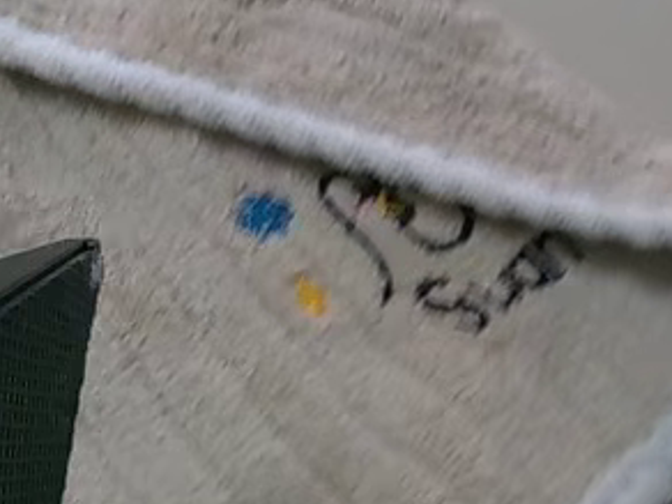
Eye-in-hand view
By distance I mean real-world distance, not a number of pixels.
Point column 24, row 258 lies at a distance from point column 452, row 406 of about nine centimetres.
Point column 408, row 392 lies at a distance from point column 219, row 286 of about four centimetres.
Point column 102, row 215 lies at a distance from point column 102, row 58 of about three centimetres.
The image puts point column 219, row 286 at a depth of sixteen centimetres.
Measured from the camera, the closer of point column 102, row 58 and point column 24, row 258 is point column 24, row 258.
